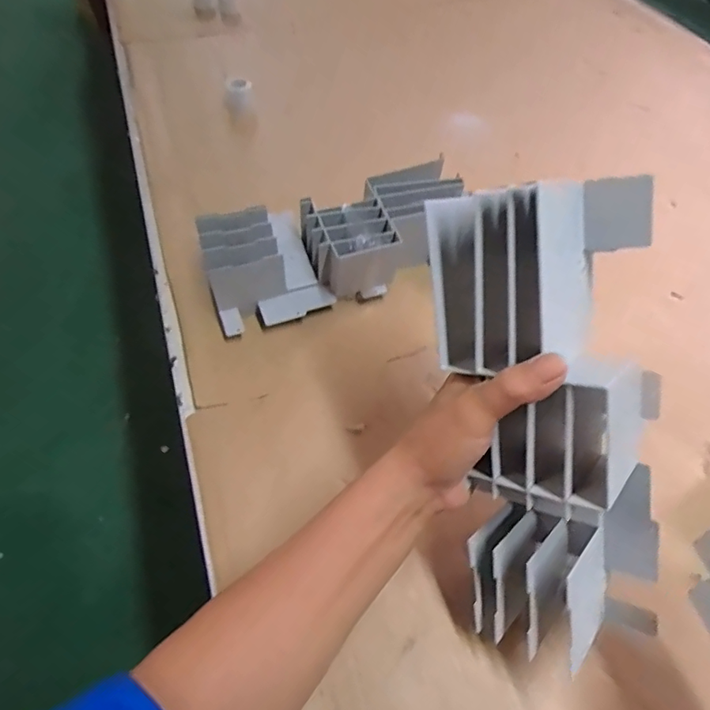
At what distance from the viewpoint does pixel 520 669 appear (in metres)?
0.396

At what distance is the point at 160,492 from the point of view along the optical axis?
1286 millimetres

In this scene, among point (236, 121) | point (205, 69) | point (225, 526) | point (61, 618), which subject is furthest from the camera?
point (61, 618)

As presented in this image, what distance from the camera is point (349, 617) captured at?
13.46 inches

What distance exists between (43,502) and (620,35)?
167.0 cm

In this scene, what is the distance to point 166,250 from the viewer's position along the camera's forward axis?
0.656 m

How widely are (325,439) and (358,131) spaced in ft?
1.959

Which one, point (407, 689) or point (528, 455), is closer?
point (528, 455)

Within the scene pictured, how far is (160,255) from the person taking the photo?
25.70 inches

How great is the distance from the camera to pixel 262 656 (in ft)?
1.054

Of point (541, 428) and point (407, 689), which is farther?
point (407, 689)

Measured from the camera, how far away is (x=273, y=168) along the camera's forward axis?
2.649ft

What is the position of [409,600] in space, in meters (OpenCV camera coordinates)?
(0.045, 0.205, 0.419)

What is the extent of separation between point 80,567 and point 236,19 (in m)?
1.282

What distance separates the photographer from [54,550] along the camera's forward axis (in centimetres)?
119.4

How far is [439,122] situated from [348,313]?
0.522 m

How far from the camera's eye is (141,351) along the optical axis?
1.334m

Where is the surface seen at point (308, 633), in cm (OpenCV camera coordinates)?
(-3.0, 18.2, 32.8)

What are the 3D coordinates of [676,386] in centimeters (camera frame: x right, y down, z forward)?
(35.7, 3.5, 55.9)

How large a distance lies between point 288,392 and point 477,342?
0.268m

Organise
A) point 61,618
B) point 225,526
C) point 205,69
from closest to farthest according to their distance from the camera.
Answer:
point 225,526, point 205,69, point 61,618

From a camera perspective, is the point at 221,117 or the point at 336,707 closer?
the point at 336,707

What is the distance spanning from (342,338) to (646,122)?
2.385 feet
